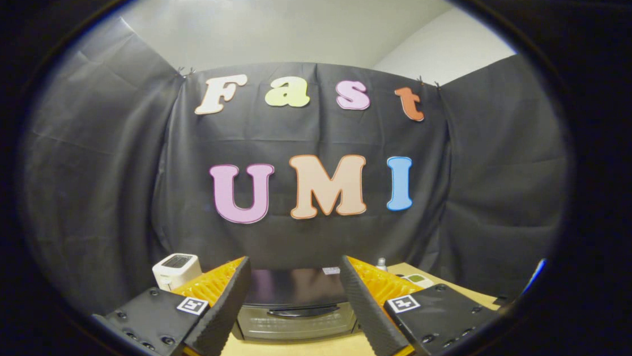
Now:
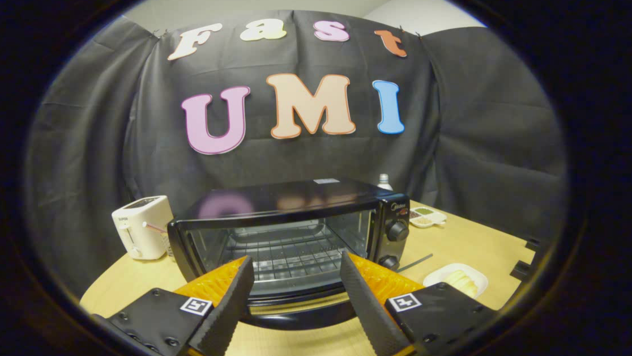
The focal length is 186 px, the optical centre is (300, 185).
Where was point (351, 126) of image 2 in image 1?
[362, 207]
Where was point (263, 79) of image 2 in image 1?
[286, 160]
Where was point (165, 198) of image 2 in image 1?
[196, 259]
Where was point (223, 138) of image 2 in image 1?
[248, 210]
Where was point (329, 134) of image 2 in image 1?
[342, 215]
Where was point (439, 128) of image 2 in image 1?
[446, 196]
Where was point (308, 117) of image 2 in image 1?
[325, 200]
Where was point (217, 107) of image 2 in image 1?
[243, 179]
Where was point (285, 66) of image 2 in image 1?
[307, 144]
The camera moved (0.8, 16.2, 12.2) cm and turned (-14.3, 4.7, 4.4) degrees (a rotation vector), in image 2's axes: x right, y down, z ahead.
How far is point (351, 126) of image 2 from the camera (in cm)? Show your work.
In image 1: (362, 207)
Lens distortion: too large to triangulate
Depth by eye: about 72.2 cm
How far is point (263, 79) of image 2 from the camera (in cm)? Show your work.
In image 1: (286, 160)
Lens distortion: too large to triangulate
Depth by eye: about 63.1 cm
